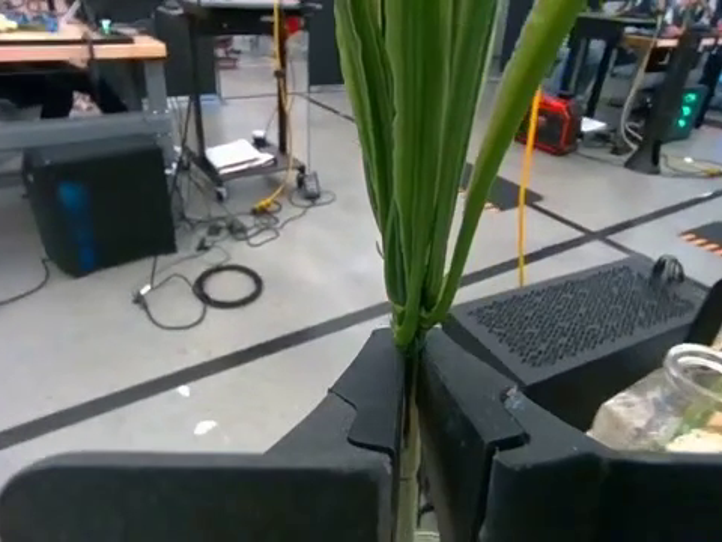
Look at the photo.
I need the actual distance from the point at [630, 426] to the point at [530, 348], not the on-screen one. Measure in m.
~0.636 m
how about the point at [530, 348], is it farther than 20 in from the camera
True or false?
True
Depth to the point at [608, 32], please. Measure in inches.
~143.6 in
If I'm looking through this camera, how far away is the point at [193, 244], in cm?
~228.6 cm
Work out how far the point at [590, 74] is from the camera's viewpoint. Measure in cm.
~406.3 cm
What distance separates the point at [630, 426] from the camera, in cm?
~26.3 cm
